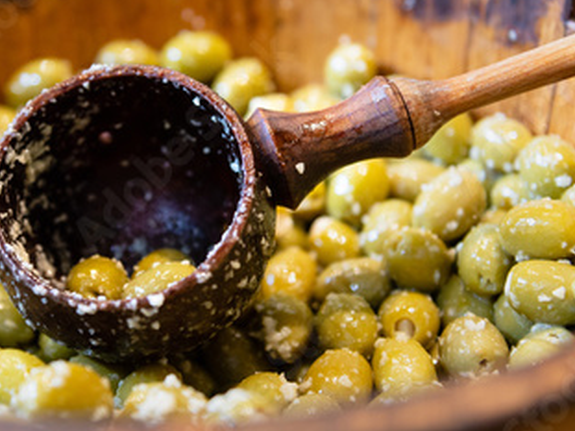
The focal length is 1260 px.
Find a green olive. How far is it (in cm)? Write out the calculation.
Location: (63, 393)
Edges: (19, 389), (111, 394)
Apparent size = √((111 - 19)² + (394 - 389)²) = 92 px
True size ≈ 2.4 cm
Distance = focal length · true size / apparent size = 1260 · 2.4 / 92 = 32.9 cm
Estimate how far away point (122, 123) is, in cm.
43.5
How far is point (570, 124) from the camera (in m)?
0.431
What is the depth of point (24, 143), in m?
0.408
